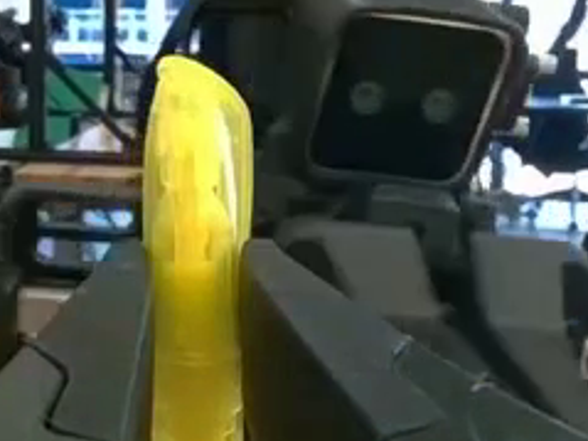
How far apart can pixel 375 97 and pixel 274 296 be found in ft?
0.397

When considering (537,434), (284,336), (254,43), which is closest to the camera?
(537,434)

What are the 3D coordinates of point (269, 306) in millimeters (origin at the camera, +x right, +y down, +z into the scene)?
(-3, 9, 90)

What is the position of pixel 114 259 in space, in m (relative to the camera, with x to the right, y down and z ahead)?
(-0.022, 0.005, 0.097)

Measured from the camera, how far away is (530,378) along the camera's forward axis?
16.6 centimetres

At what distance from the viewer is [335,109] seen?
202 millimetres

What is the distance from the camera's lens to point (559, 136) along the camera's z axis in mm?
3698

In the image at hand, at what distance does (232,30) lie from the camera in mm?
249

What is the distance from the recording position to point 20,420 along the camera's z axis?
0.059 meters

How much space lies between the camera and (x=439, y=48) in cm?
20.0

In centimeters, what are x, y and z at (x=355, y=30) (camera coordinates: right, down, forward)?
(1.4, -4.5, 19.5)

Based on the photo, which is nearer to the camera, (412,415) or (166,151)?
(412,415)

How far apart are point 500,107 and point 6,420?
0.172m

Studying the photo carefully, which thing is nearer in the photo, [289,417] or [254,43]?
[289,417]

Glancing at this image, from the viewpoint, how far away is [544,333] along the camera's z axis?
0.179 m

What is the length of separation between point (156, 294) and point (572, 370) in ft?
0.337

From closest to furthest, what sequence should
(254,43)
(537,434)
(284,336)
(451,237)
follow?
(537,434) < (284,336) < (451,237) < (254,43)

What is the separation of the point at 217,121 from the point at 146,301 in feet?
0.100

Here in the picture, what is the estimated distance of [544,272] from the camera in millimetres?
191

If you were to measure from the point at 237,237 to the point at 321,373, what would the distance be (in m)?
0.033

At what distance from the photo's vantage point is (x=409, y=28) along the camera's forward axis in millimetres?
197
